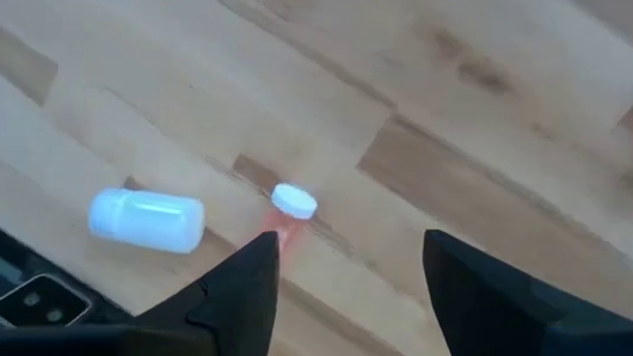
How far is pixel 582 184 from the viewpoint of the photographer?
0.709 feet

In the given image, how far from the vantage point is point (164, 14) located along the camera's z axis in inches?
8.89

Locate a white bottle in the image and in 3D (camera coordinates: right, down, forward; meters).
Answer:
(146, 222), at (-0.100, 0.026, 0.227)

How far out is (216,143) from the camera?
24.0 centimetres

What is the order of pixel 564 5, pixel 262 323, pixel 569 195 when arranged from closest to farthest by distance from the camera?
pixel 262 323, pixel 564 5, pixel 569 195

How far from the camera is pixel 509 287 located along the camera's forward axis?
0.071m

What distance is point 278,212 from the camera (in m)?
0.245

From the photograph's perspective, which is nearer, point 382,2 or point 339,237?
point 382,2

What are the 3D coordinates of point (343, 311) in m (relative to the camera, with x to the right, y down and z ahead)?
(0.018, 0.088, 0.256)

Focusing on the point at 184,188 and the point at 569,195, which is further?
the point at 184,188

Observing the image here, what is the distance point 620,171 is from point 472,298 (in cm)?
19.3

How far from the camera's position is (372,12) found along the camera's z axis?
0.210 meters

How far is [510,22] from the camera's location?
20.2 centimetres

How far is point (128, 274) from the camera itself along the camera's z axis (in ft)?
0.889

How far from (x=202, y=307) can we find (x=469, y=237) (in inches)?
7.97

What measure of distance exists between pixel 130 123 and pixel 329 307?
174 mm

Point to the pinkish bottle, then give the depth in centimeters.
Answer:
[288, 213], 22.9 centimeters

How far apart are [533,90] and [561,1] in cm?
4.5

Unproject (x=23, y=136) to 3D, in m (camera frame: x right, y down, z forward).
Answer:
(-0.196, -0.027, 0.258)
